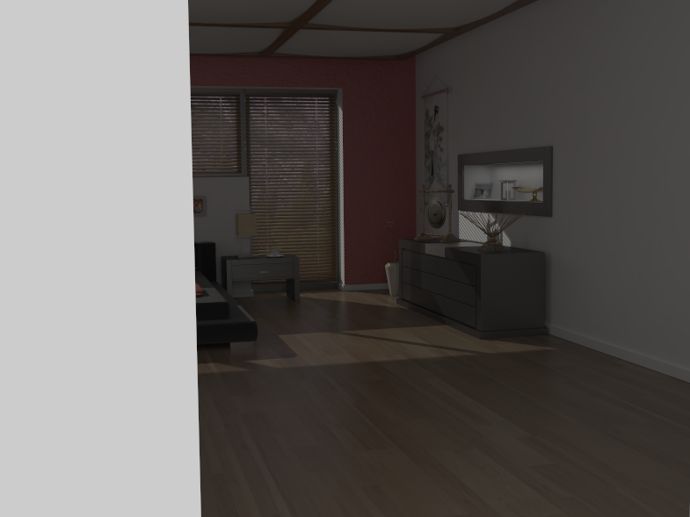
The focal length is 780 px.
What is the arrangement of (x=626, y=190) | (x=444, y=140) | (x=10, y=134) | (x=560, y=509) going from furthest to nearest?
(x=444, y=140)
(x=626, y=190)
(x=560, y=509)
(x=10, y=134)

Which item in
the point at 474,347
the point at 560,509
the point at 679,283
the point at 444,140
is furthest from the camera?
the point at 444,140

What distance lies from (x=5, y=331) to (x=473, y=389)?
330cm

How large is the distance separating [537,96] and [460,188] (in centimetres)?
149

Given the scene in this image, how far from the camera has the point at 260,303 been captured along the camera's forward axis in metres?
7.37

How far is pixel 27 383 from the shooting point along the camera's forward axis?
131cm

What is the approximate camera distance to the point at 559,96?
556 cm

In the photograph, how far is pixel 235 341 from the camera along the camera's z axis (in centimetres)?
531

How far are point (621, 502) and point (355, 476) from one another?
95cm

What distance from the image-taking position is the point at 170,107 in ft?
4.39

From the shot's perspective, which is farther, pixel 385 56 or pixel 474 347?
pixel 385 56

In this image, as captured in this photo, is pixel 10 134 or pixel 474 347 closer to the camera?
pixel 10 134

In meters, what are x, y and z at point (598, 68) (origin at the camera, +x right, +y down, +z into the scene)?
(1.64, -1.23, 5.11)

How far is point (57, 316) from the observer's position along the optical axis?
4.32 feet

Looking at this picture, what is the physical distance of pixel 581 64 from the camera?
529 cm

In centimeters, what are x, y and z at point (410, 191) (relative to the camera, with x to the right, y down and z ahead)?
(69, -71, 827)

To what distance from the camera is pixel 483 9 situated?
18.3 feet

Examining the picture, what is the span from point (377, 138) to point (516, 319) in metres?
3.07

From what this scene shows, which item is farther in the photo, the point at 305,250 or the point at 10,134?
the point at 305,250

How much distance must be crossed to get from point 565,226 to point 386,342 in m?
1.50

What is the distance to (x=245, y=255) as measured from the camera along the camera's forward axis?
744 centimetres

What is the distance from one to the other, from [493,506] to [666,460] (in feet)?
2.93

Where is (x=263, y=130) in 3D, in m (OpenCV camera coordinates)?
(-0.84, -1.32, 7.96)
